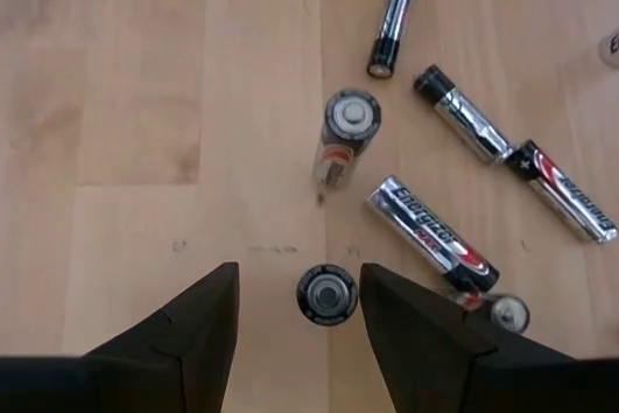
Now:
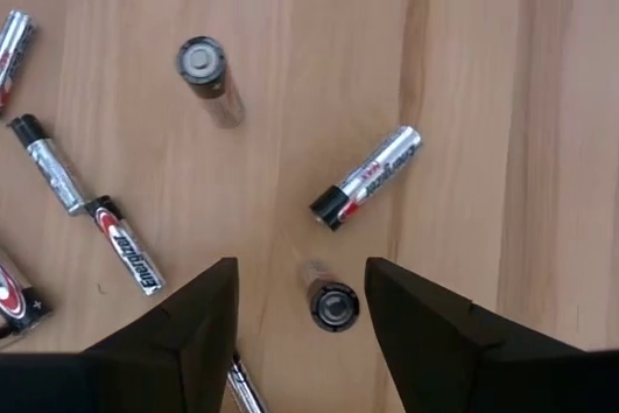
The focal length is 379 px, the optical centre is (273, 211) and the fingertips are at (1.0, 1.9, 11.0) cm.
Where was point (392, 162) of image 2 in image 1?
out of view
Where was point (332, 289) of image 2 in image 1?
out of view
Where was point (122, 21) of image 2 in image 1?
out of view
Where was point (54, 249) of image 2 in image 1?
[465, 207]
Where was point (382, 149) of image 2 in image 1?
out of view
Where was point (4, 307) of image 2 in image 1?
[467, 263]
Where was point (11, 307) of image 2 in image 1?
[472, 263]
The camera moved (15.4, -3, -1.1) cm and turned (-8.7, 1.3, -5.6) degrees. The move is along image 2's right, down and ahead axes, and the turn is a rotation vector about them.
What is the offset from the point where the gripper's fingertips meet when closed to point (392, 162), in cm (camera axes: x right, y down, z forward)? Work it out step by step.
Same point in image 1: out of view, so can't triangulate
Estimated depth ≈ 13.6 cm
Right of the camera = (x - centre x) × depth / focal length = (392 - 273) × 13.6 / 379 = 4.3 cm
Down from the camera = (y - centre y) × depth / focal length = (162 - 211) × 13.6 / 379 = -1.8 cm
From the fingertips = (right, down, depth) - fingertips = (4.3, -1.8, 13.6) - (1.0, 1.9, 11.0) = (3.3, -3.7, 2.6) cm
Between the fingers? no
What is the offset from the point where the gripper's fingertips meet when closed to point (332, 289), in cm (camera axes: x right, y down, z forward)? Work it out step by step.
Same point in image 1: out of view, so can't triangulate
Estimated depth ≈ 9.3 cm
Right of the camera = (x - centre x) × depth / focal length = (332 - 273) × 9.3 / 379 = 1.4 cm
Down from the camera = (y - centre y) × depth / focal length = (289 - 211) × 9.3 / 379 = 1.9 cm
From the fingertips = (right, down, depth) - fingertips = (1.4, 1.9, 9.3) - (1.0, 1.9, 11.0) = (0.4, 0.0, -1.7) cm
Between the fingers? yes
